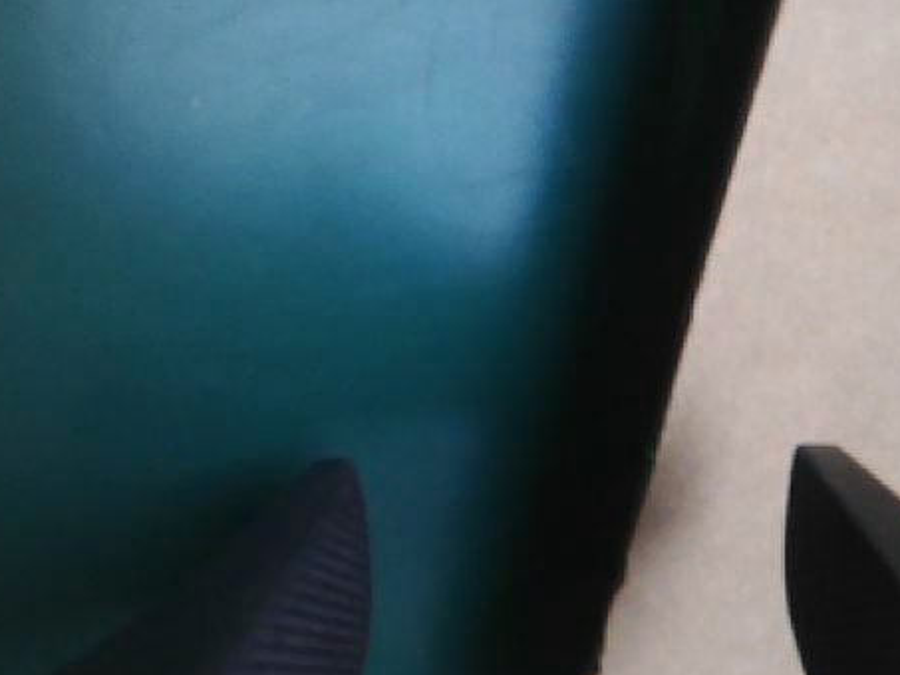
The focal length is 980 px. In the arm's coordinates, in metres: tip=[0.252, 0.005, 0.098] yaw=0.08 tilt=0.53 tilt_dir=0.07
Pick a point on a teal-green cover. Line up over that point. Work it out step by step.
Teal-green cover: at (241, 137)
Spot straight below the gripper: (499, 446)
Offset right in the picture ≈ -0.027 m
Offset up in the picture ≈ 0.047 m
Picture right, in the arm's axes = (cos(yaw), sin(yaw)) = (cos(0.08), sin(0.08)) = (0.997, 0.080)
Picture up, in the arm's axes = (-sin(yaw), cos(yaw)) = (-0.080, 0.997)
Move = offset right · picture right + offset up · picture up = -0.027 · (0.997, 0.080) + 0.047 · (-0.080, 0.997) = (-0.031, 0.045) m
New position = tip + move = (0.252, 0.005) + (-0.031, 0.045) = (0.221, 0.050) m
Length of the move = √((-0.031)² + 0.045²) = 0.055 m
Lined up to begin with (within 0.02 m)? 0.055 ≥ 0.02, so no
